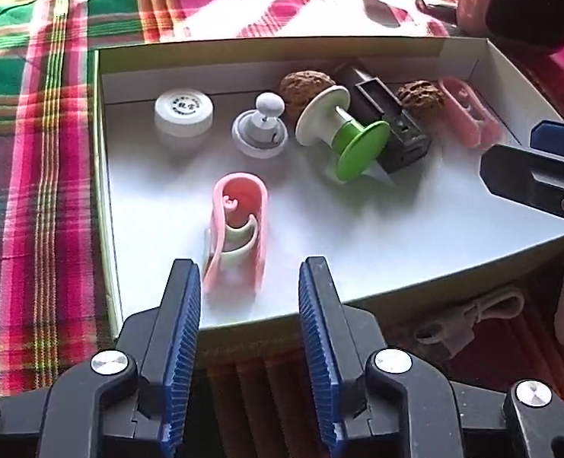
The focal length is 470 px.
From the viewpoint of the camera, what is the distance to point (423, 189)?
0.225 m

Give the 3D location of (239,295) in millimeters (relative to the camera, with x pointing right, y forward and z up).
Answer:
(-16, 176, -25)

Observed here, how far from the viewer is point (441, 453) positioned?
0.062 meters

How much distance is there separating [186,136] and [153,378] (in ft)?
0.467

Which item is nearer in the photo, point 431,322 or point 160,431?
point 160,431

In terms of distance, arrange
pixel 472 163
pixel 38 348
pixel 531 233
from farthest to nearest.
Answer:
1. pixel 472 163
2. pixel 531 233
3. pixel 38 348

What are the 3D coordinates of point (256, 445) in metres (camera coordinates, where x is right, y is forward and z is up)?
(-0.007, 0.147, -0.074)

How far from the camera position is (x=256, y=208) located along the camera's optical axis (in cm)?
18.6

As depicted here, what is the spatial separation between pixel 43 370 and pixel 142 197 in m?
0.084

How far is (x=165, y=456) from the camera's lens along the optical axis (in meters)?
0.073

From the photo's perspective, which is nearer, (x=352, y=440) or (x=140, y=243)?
(x=352, y=440)

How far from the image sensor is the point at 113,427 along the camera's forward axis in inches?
2.81

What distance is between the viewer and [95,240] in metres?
0.179

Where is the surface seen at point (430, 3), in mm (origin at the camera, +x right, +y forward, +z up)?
(130, 350, 185)

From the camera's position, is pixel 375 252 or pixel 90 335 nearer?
pixel 90 335

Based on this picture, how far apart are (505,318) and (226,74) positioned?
0.180m

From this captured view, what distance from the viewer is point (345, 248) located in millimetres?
198

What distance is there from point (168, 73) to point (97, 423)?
18.8cm

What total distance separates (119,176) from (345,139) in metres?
0.101

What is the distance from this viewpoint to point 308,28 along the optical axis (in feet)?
0.985

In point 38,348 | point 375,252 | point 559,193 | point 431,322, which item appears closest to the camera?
point 559,193

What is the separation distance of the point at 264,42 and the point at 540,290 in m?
0.185

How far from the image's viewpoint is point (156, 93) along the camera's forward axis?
0.225 metres
